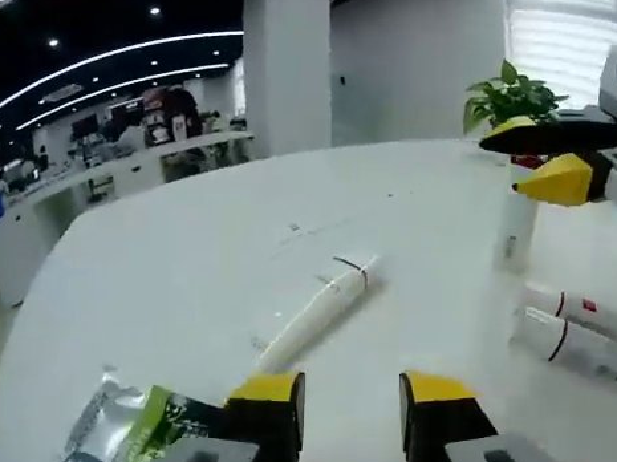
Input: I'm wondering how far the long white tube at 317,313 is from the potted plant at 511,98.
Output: 91.7 cm.
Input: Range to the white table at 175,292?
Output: 26.7 cm.
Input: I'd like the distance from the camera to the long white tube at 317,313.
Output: 21.2 cm.
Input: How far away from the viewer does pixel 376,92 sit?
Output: 273.6 cm.
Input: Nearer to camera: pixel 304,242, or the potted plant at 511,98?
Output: Pixel 304,242.
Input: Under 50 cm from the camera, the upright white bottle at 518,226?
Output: Yes.
